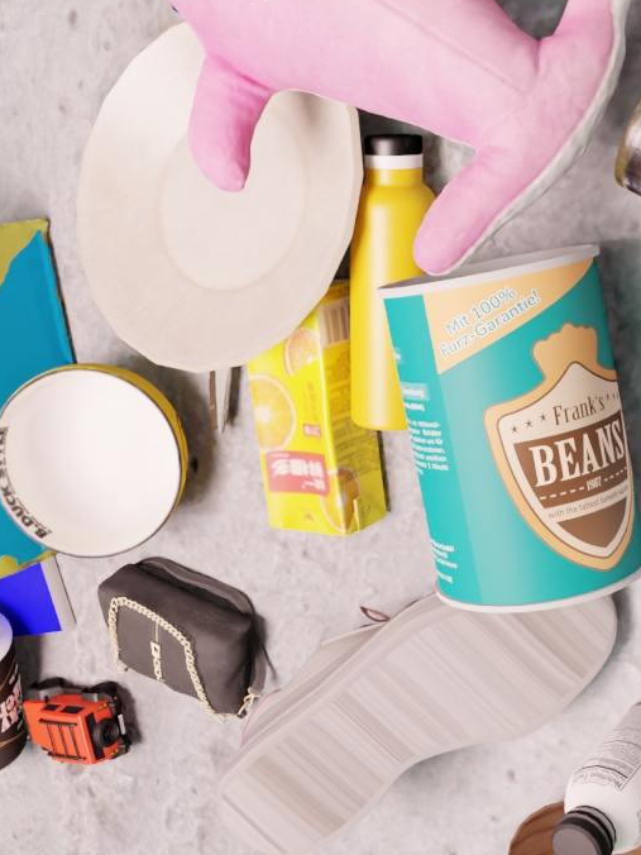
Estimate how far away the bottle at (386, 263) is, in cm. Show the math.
Edges: (403, 134), (367, 429)
Real size: about 14.9 cm
Size in pixels = sqrt((403 - 367)^2 + (429 - 134)^2) = 297 px
Focal length: about 1160 px
Distance = focal length * real size / size in pixels = 1160 * 14.9 / 297 = 58.2 cm
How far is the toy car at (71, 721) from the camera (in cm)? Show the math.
Edges: (25, 721), (125, 721)
Real size: about 7.1 cm
Size in pixels = 125 - 25 = 100 px
Distance = focal length * real size / size in pixels = 1160 * 7.1 / 100 = 82.4 cm
